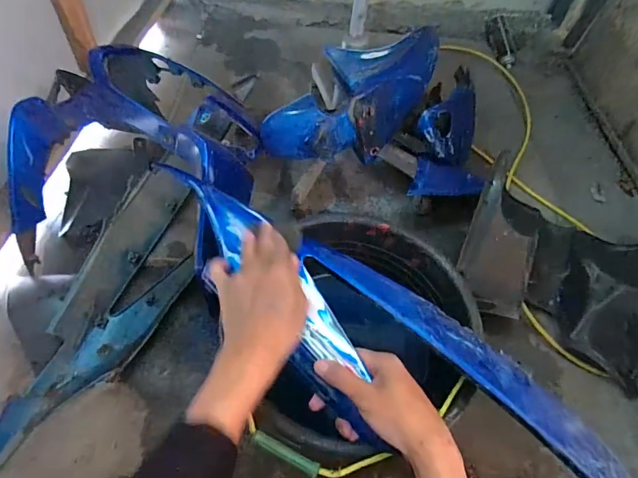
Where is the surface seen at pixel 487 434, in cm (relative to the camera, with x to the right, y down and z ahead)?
(27.8, 32.4, 67.1)

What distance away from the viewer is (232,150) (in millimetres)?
755

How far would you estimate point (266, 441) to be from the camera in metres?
0.421

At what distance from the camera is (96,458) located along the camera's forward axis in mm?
633

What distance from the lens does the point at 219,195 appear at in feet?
1.832

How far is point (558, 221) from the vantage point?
93.8 centimetres

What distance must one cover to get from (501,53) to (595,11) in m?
0.319

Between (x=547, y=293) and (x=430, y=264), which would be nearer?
(x=430, y=264)

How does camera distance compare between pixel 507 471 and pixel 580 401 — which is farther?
pixel 580 401

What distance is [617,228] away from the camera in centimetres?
104.5

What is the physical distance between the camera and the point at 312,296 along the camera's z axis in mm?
469

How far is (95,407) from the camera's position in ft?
2.204

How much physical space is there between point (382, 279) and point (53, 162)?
731 mm

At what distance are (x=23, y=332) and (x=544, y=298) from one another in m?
1.016

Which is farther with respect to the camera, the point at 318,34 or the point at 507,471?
the point at 318,34

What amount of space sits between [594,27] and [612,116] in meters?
0.365

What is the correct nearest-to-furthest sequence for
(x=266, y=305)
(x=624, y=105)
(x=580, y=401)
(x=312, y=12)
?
(x=266, y=305), (x=580, y=401), (x=624, y=105), (x=312, y=12)

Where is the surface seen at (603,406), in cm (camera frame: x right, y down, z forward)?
(50.6, 29.9, 72.0)

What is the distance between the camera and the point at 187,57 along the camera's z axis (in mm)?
1309

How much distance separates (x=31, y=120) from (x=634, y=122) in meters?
1.427

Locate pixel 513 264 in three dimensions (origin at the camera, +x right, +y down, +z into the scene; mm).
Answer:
(364, 47, 759)

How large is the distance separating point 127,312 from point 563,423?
27.68 inches

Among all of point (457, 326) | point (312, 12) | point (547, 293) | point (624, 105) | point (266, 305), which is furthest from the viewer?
point (312, 12)
